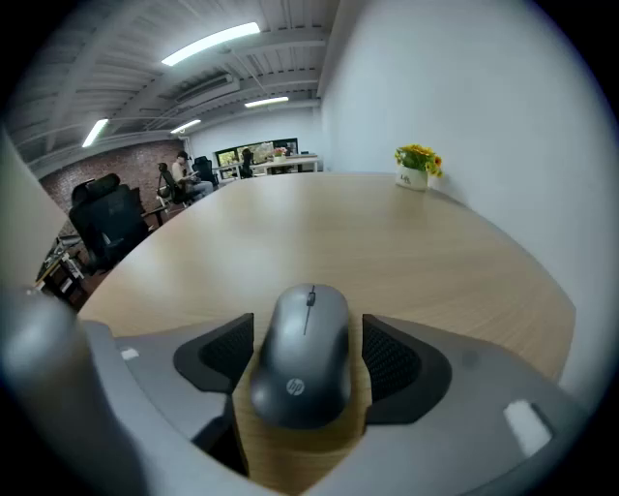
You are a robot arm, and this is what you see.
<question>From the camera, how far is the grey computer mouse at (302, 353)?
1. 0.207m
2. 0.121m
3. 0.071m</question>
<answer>3</answer>
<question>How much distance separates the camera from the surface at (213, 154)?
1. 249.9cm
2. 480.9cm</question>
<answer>2</answer>
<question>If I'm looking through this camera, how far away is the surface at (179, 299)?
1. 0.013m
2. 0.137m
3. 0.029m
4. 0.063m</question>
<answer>2</answer>
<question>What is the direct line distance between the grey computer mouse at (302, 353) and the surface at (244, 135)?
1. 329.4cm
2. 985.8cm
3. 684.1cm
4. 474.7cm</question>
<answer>3</answer>
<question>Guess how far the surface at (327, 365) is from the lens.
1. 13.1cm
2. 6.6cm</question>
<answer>2</answer>
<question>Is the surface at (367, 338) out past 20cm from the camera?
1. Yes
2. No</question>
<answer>2</answer>
